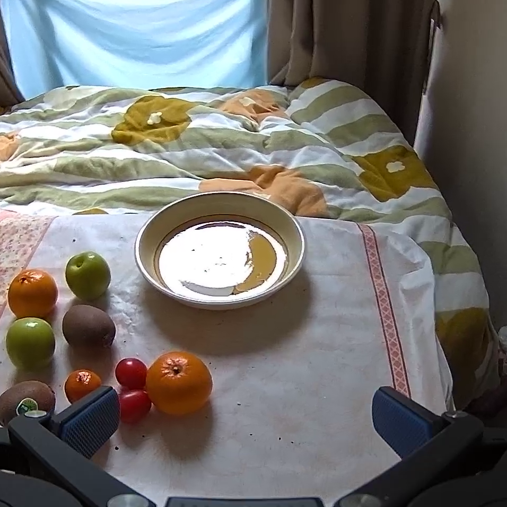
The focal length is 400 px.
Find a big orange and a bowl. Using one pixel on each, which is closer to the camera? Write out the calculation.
Big orange: at (179, 385), depth ≈ 32.3 cm
Bowl: at (220, 248), depth ≈ 48.6 cm
Comparison: 32.3 < 48.6
Closer: big orange
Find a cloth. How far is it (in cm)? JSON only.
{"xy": [362, 31], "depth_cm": 108.7}
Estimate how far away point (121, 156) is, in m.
0.968
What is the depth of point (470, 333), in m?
0.624
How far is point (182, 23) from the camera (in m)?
1.308
